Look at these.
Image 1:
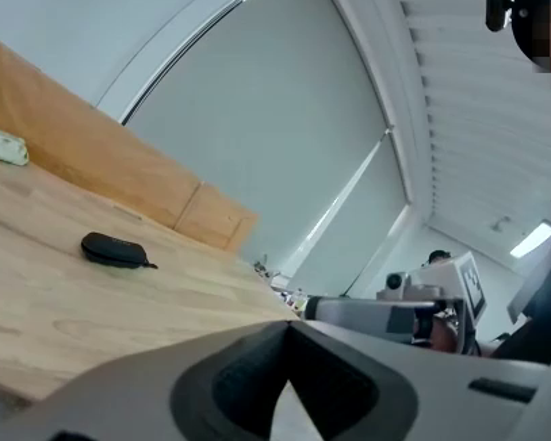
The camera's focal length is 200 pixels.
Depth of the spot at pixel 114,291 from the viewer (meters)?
0.347 meters
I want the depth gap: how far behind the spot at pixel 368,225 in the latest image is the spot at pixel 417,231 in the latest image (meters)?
0.926 meters
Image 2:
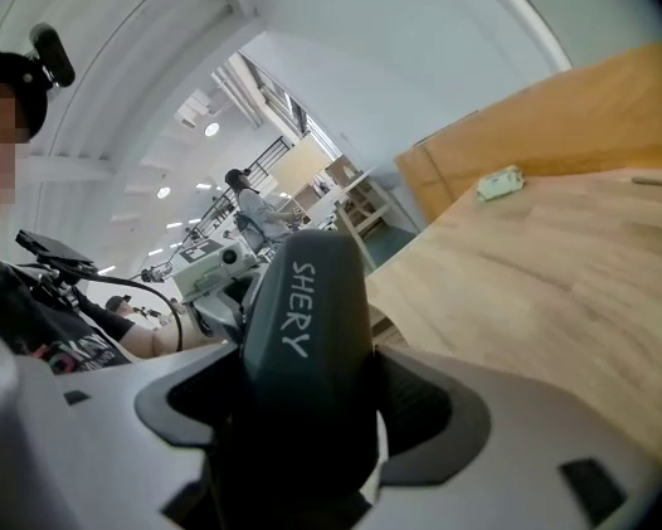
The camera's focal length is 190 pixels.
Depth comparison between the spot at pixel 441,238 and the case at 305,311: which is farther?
The spot at pixel 441,238
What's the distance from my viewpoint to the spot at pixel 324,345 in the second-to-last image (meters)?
0.075 meters
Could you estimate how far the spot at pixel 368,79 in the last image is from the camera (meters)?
0.861 meters
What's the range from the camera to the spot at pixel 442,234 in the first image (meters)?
3.304 meters
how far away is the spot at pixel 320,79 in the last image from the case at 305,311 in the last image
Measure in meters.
1.961 meters
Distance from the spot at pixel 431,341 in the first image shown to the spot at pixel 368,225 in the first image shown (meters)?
2.746 meters
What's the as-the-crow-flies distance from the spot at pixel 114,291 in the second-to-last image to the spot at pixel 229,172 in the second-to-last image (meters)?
0.947 meters
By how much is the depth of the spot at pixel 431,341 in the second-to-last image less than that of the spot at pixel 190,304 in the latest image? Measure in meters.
0.041 meters
